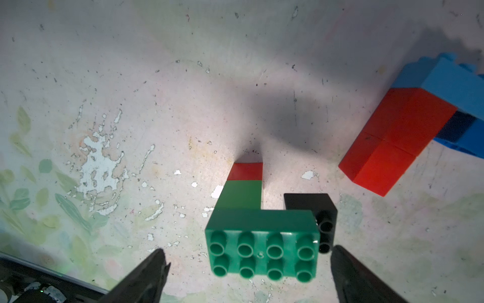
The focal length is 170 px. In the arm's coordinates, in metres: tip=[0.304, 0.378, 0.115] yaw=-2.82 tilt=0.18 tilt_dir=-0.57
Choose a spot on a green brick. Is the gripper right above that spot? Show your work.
Green brick: pixel (249, 237)
Spot straight below the gripper: (245, 254)
Error right in the picture ≈ 0.003 m
Error up in the picture ≈ 0.018 m
Picture right, in the arm's axes = (cos(yaw), sin(yaw)) = (cos(-2.82), sin(-2.82)) = (-0.949, -0.316)
Picture up, in the arm's axes = (-sin(yaw), cos(yaw)) = (0.316, -0.949)
Move = error right × picture right + error up × picture up = 0.003 × (-0.949, -0.316) + 0.018 × (0.316, -0.949) = (0.003, -0.018) m
New position = tip + move = (0.304, 0.378) + (0.003, -0.018) = (0.307, 0.360) m
Length of the move = √(0.003² + (-0.018)²) = 0.018 m
Lined up (within 0.02 m)? 0.018 < 0.02, so yes
